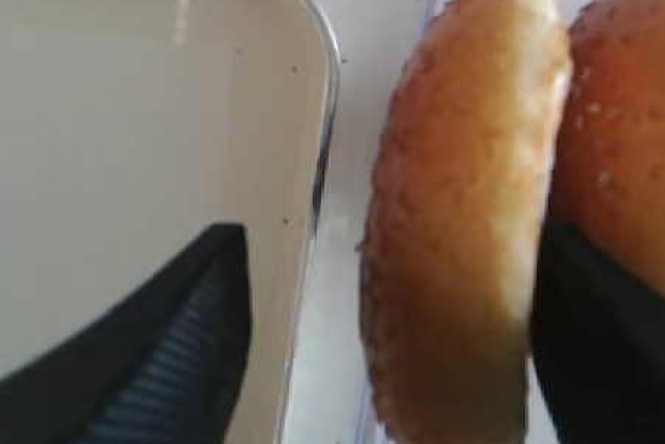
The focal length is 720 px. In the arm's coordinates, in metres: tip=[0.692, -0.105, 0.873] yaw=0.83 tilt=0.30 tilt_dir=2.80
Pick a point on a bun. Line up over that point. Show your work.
Bun: at (463, 220)
Going straight down, the gripper lands at: (390, 271)
Offset right in the picture ≈ 0.012 m
Offset up in the picture ≈ 0.015 m
Picture right, in the arm's axes = (cos(yaw), sin(yaw)) = (cos(0.83), sin(0.83)) = (0.675, 0.738)
Picture up, in the arm's axes = (-sin(yaw), cos(yaw)) = (-0.738, 0.675)
Move = offset right × picture right + offset up × picture up = 0.012 × (0.675, 0.738) + 0.015 × (-0.738, 0.675) = (-0.003, 0.019) m
Goal = tip + move = (0.692, -0.105) + (-0.003, 0.019) = (0.689, -0.086) m
Distance to move = √((-0.003)² + 0.019²) = 0.019 m
Lined up before the move (within 0.02 m)? 0.019 < 0.02, so yes
